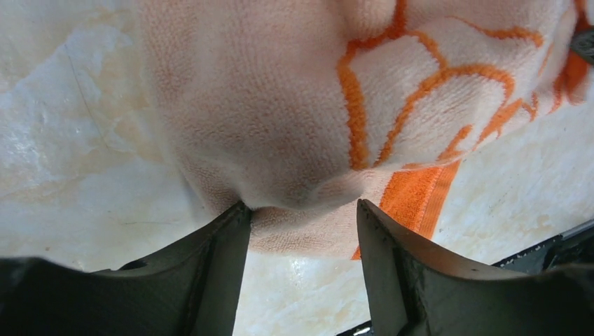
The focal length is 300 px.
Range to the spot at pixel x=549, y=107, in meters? I'd say 0.188 meters.
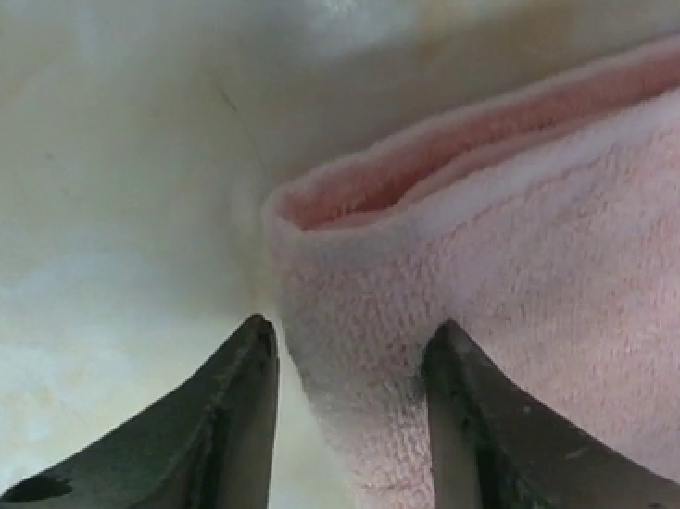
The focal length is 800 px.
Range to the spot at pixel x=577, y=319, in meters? I'd say 0.163 meters.
